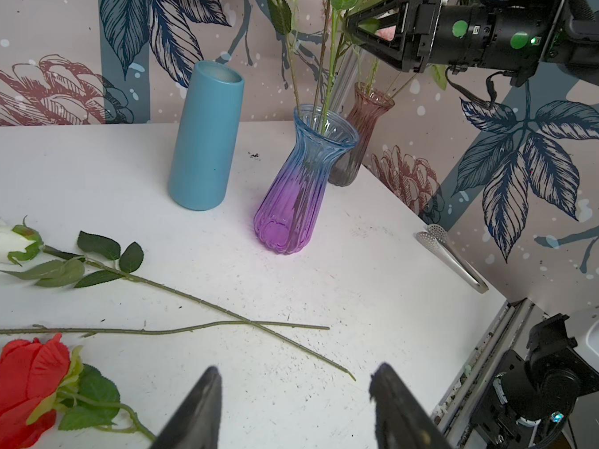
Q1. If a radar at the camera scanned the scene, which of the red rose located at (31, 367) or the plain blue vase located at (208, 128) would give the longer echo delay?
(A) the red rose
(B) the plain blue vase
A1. B

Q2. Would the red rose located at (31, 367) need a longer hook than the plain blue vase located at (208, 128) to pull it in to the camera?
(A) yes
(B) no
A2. B

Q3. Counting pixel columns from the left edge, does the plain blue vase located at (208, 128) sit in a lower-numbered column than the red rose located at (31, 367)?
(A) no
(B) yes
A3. A

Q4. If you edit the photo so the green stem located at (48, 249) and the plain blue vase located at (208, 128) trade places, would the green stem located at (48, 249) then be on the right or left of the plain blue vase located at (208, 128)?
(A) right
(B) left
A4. A

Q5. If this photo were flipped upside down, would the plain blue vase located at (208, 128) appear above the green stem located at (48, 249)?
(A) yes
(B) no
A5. B

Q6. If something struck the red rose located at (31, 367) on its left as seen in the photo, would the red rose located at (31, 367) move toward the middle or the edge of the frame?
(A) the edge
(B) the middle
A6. B

